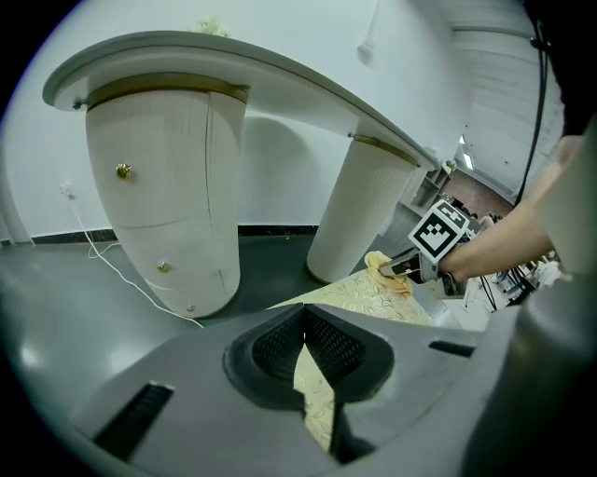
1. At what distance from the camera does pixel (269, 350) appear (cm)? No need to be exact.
Close to 6 cm.
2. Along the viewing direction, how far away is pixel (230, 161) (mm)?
The depth is 286 mm.
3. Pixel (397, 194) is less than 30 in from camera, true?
yes
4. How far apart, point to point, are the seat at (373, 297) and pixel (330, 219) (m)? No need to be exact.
I get 0.43 m.
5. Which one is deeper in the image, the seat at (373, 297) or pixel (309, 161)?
I think pixel (309, 161).
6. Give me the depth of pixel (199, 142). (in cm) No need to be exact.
Roughly 18 cm from the viewpoint.
